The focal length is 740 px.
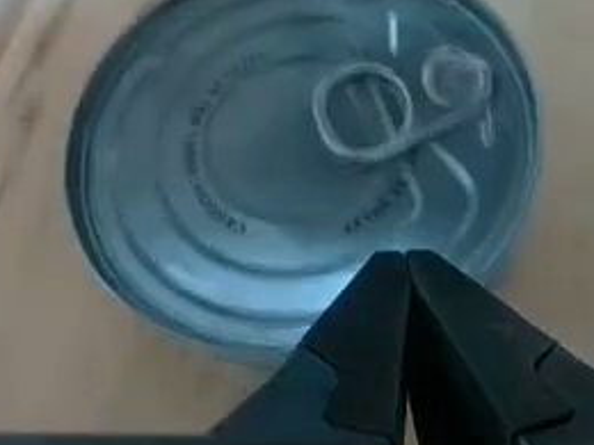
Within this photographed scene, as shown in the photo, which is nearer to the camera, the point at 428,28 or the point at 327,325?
the point at 327,325

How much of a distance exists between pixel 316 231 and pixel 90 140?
0.046 meters

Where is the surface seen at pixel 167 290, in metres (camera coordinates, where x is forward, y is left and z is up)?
(0.125, 0.021, -0.011)

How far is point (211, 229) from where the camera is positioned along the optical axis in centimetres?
12.8

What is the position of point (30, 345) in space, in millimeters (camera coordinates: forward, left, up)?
(159, 55, -25)

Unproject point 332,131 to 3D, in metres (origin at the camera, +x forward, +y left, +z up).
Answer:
(0.129, -0.006, 0.016)

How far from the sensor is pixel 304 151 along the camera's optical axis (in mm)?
130

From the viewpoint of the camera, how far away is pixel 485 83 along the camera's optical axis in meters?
0.125

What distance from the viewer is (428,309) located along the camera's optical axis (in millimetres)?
85

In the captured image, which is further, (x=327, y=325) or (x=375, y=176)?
(x=375, y=176)

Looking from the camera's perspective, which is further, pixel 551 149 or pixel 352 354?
pixel 551 149

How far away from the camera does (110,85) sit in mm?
140

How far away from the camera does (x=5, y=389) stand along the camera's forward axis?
0.155m

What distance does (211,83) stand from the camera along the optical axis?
138mm

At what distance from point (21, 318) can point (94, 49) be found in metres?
0.072

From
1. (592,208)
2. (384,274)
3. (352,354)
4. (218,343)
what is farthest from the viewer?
(592,208)

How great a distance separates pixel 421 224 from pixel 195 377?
5.8 cm

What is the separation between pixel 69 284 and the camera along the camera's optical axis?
0.535ft

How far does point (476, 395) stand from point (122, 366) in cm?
10.0

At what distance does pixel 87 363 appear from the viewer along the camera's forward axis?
0.155 metres

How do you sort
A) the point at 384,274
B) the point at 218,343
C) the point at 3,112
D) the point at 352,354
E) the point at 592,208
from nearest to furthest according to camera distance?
1. the point at 352,354
2. the point at 384,274
3. the point at 218,343
4. the point at 592,208
5. the point at 3,112

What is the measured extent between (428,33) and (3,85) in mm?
115

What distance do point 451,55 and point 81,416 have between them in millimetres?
99
